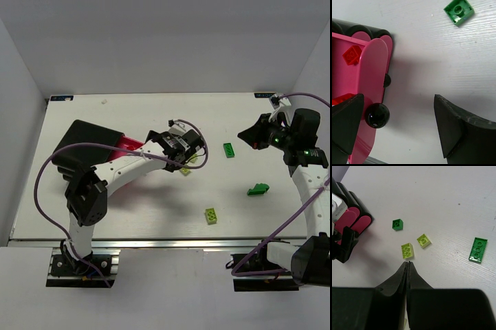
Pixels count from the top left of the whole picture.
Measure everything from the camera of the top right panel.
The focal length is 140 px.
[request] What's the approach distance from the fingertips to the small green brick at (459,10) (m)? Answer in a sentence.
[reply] Ignoring sideways offset, the small green brick at (459,10) is ahead of the fingertips along the approach axis by 0.142 metres.
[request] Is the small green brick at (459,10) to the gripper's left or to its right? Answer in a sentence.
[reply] Relative to my fingers, the small green brick at (459,10) is on my right.
